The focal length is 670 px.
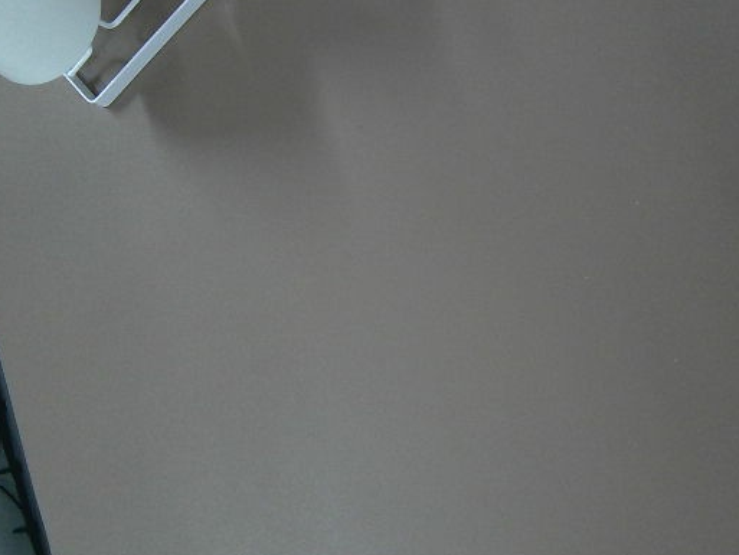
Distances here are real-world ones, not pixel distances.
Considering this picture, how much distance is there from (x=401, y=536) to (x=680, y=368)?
0.649 feet

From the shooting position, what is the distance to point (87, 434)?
1.512 ft

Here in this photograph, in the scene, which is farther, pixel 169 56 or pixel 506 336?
pixel 169 56

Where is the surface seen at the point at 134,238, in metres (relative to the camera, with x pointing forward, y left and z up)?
(0.445, 0.153, 0.026)

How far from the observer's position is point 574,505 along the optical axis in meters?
0.398

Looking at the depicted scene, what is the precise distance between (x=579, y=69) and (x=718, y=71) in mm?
76

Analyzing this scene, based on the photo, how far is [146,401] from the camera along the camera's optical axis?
17.74 inches

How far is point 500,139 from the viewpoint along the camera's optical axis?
1.289 ft

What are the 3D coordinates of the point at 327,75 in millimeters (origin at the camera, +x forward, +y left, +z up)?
(412, 26, 124)

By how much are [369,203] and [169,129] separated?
140mm

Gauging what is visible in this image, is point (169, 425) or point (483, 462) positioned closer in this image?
point (483, 462)

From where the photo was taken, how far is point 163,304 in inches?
17.48

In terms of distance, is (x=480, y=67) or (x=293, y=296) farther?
(x=293, y=296)

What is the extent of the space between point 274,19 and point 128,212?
0.511ft

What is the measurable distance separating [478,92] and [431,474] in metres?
0.234

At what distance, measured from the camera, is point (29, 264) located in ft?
1.517

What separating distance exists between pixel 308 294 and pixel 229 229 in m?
0.066

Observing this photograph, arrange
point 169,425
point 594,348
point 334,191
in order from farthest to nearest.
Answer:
point 169,425 → point 334,191 → point 594,348

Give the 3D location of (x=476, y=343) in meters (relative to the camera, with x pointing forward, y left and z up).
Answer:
(0.403, -0.065, -0.040)

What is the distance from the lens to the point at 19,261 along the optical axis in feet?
1.521

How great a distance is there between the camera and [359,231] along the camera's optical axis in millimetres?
414

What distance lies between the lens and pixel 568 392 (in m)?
0.394

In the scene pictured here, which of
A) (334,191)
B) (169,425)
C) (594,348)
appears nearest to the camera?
(594,348)
